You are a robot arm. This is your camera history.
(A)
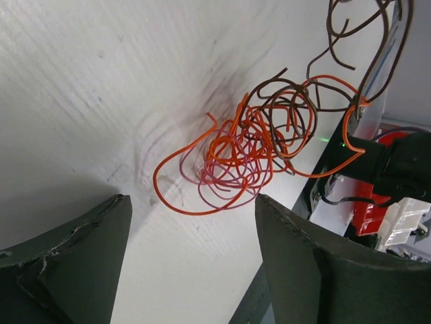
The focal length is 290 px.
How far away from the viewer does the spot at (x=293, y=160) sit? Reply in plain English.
About 33.6 cm.
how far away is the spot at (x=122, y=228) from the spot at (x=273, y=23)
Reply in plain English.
My estimate is 17.4 cm.
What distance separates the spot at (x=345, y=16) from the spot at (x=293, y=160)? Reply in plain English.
About 16.6 cm.
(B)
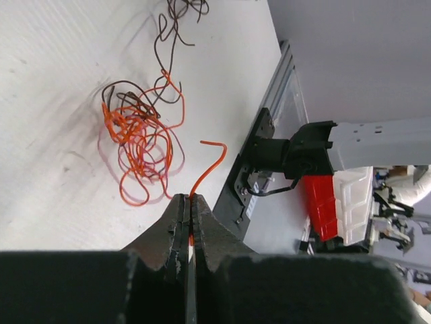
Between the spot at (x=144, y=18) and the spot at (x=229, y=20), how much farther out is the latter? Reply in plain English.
Depth difference is 15.0 cm.
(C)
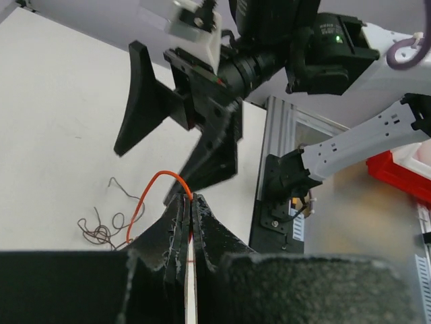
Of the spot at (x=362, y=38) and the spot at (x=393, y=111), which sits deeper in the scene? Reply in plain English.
The more distant is the spot at (x=393, y=111).
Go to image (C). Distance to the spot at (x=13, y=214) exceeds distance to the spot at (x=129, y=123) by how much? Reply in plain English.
It's 16.1 cm farther away.
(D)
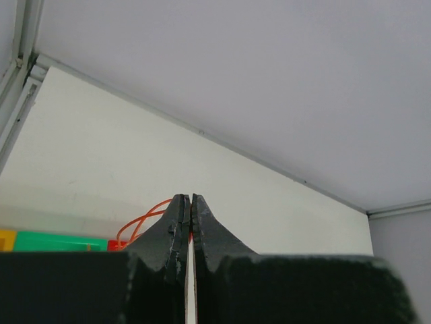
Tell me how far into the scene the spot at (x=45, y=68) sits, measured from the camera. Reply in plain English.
Around 54.0 cm.
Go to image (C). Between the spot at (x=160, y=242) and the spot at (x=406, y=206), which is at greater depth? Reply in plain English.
That's the spot at (x=406, y=206).
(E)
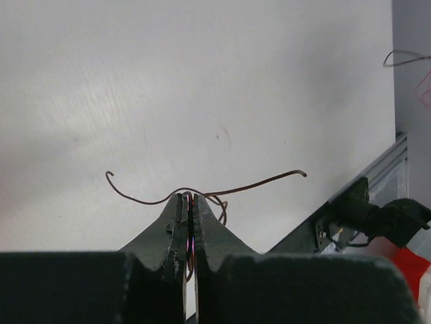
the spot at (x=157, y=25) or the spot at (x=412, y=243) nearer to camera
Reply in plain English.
The spot at (x=157, y=25) is closer.
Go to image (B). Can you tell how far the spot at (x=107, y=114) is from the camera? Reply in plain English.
The depth is 27.2 cm.
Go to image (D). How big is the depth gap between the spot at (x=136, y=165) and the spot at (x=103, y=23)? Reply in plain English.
Just about 10.0 cm.
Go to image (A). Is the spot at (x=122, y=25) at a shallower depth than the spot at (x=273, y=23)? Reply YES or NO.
YES
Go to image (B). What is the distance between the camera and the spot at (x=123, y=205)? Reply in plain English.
I'd say 29.8 cm.
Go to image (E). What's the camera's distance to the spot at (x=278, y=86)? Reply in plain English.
Looks like 44.3 cm.
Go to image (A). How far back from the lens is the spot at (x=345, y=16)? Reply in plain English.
32.6 cm, roughly.
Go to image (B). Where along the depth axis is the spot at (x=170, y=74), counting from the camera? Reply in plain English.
34.7 cm.
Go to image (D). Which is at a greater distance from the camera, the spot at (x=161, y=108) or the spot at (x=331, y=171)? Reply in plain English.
My answer is the spot at (x=331, y=171).
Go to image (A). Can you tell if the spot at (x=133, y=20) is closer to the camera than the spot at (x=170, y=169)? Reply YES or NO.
YES
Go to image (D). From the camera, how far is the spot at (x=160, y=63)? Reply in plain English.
Roughly 54.7 cm.
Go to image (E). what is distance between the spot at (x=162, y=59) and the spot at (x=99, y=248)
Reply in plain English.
About 22.4 cm apart.
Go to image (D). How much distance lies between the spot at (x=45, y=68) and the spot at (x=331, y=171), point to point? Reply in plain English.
Looks like 76.5 cm.
